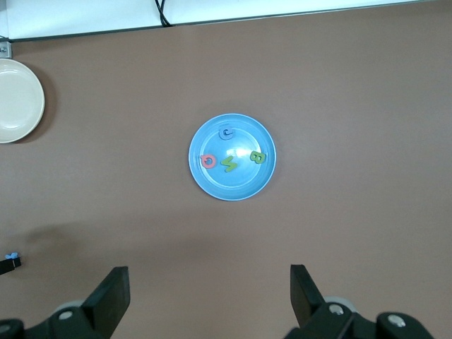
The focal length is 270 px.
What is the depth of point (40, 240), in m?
0.651
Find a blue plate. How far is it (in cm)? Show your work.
Pixel: (244, 187)
Endpoints: (201, 126), (263, 188)
Size in pixels = sqrt((263 - 201)**2 + (188 - 126)**2) = 88 px
Actual size ~ 20.1 cm
Depth = focal length * actual size / size in pixels = 270 * 20.1 / 88 = 61.7 cm
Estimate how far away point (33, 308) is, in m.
0.645
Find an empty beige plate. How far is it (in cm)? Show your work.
Pixel: (15, 99)
Endpoints: (22, 64), (22, 138)
Size in pixels = 138 - 64 = 74 px
Actual size ~ 17.7 cm
Depth = focal length * actual size / size in pixels = 270 * 17.7 / 74 = 64.6 cm
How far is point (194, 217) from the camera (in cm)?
64.3
